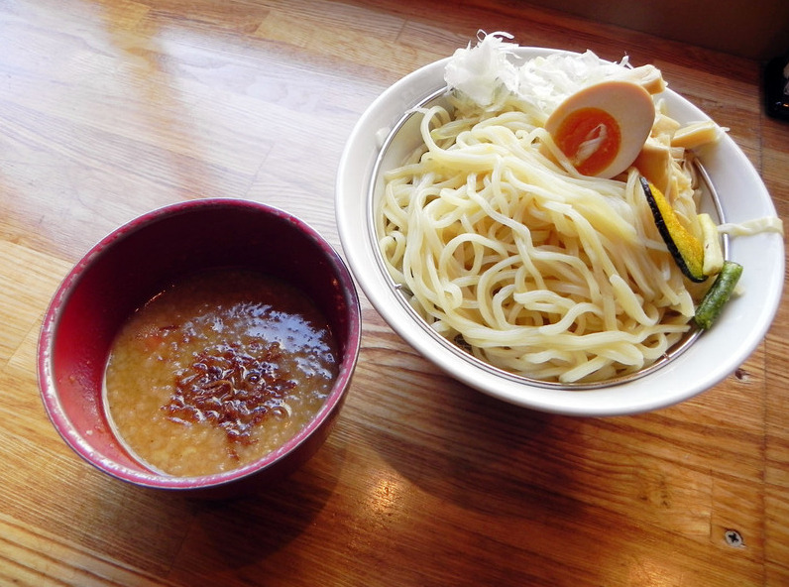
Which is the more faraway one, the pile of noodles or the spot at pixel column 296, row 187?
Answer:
Looks like the spot at pixel column 296, row 187.
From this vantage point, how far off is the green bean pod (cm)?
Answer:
37.7 cm or so.
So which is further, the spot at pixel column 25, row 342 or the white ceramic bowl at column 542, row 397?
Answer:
The spot at pixel column 25, row 342 is farther.
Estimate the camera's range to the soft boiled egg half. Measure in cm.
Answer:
39.0 cm from the camera.
